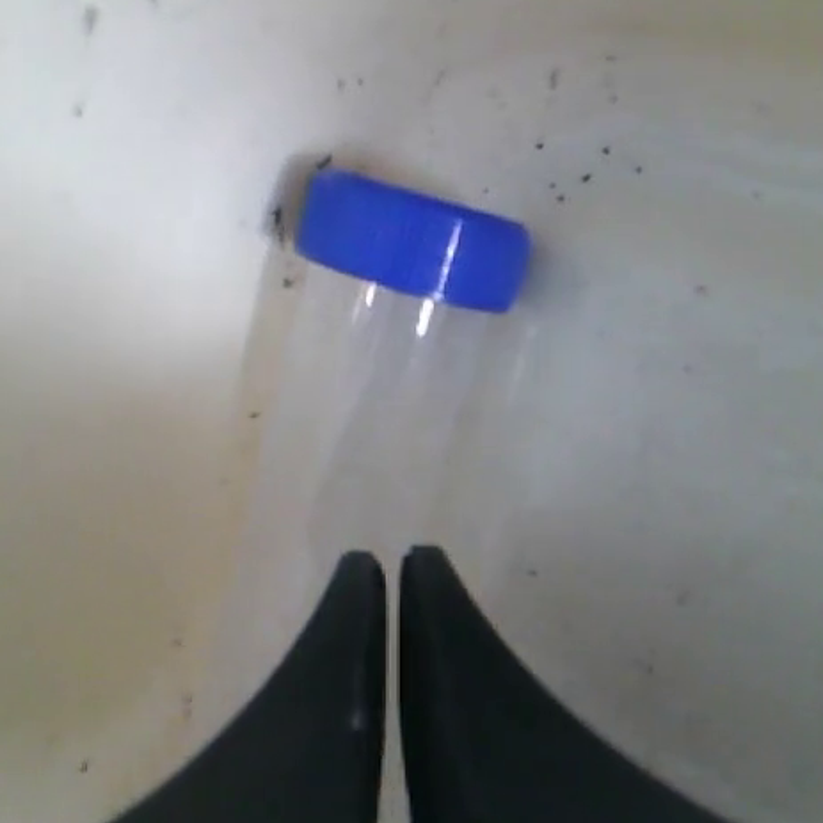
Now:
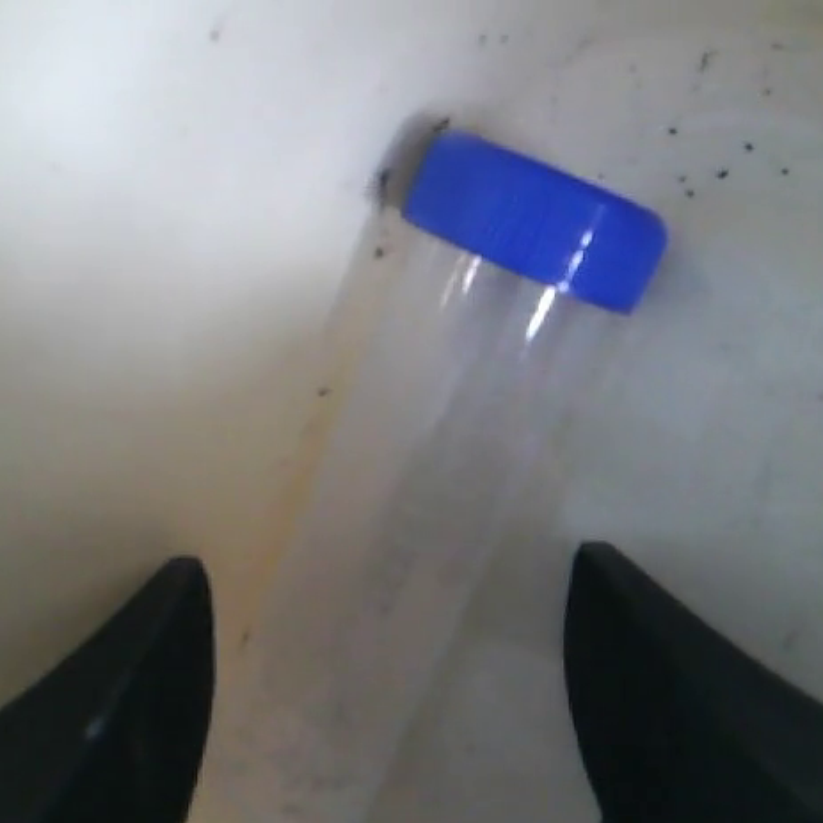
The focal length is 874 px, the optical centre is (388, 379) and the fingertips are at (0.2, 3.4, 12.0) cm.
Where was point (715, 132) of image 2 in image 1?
[575, 141]
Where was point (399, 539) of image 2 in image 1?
[327, 540]
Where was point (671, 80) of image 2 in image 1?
[529, 99]
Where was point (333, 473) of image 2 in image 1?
[261, 489]
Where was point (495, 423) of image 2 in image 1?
[397, 426]
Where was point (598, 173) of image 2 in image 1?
[482, 188]
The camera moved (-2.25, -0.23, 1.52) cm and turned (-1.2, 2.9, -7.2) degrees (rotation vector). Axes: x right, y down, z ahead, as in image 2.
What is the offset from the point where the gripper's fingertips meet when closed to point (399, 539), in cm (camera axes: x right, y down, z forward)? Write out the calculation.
Same point in image 1: (327, 540)
Lens distortion: small
Without the rotation = (327, 540) rotated by (1.2, -2.9, 7.2) degrees = (264, 510)
Parallax in x = 264 - 399 = -135 px
Pixels from centre = 264 - 388 = -124 px
Depth = (focal length * move right - pixels from centre * move ahead) / parallax = (874 * (-2.25) - (-124) * 1.52) / (-135) = (-1966.5 - (-188.48)) / (-135) = -1778.02 / (-135) = 13.2 cm
Right of the camera = (x - centre x) * depth / focal length = (399 - 388) * 13.2 / 874 = 0.2 cm
Down from the camera = (y - centre y) * depth / focal length = (539 - 379) * 13.2 / 874 = 2.4 cm
From the fingertips = (right, down, depth) - fingertips = (0.2, 2.4, 13.2) - (0.2, 3.4, 12.0) = (0.0, -1.0, 1.2) cm
Would closing now pinch that exact spot? maybe
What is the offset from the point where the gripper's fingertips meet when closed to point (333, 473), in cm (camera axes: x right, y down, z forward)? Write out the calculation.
Same point in image 1: (261, 489)
Lens distortion: small
Without the rotation = (261, 489) rotated by (1.2, -2.9, 7.2) degrees = (204, 452)
Parallax in x = 204 - 333 = -129 px
Pixels from centre = 204 - 388 = -184 px
Depth = (focal length * move right - pixels from centre * move ahead) / parallax = (874 * (-2.25) - (-184) * 1.52) / (-129) = (-1966.5 - (-279.68)) / (-129) = -1686.82 / (-129) = 13.1 cm
Right of the camera = (x - centre x) * depth / focal length = (333 - 388) * 13.1 / 874 = -0.8 cm
Down from the camera = (y - centre y) * depth / focal length = (473 - 379) * 13.1 / 874 = 1.4 cm
From the fingertips = (right, down, depth) - fingertips = (-0.8, 1.4, 13.1) - (0.2, 3.4, 12.0) = (-1.0, -2.0, 1.1) cm
Would closing now pinch that exact spot? no
